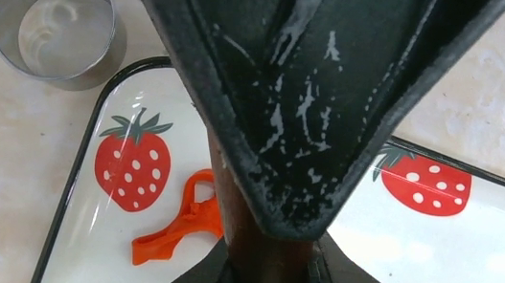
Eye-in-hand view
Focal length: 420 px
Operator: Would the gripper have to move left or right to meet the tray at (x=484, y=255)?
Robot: right
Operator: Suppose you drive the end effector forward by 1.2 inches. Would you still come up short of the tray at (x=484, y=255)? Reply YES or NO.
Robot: YES
